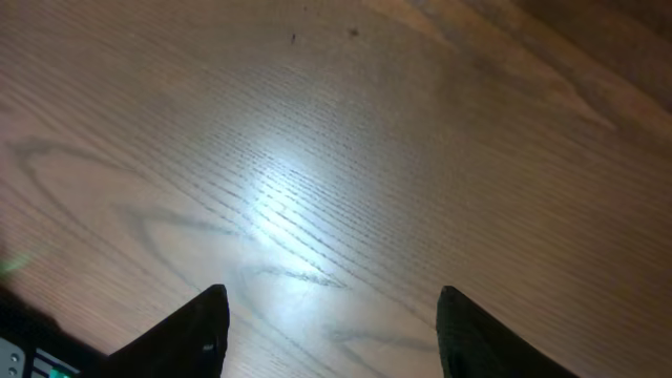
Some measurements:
**Question:** Which sits further from the lens, the point at (351, 309) or the point at (193, 45)?
**Answer:** point at (351, 309)

**Question:** Which sits further from the lens, the point at (561, 314) or the point at (597, 35)?
**Answer:** point at (561, 314)

**Question:** What distance separates the point at (351, 309) from the point at (374, 133)? Measure in inches. Digits only.
**Answer:** 5.4

**Question:** i need the depth for the point at (449, 134)
Measure in inches. Digits only.
**Answer:** 8.4

**Question:** How far back from the lens is the point at (374, 133)? Measure in inches. Digits only.
**Answer:** 8.8

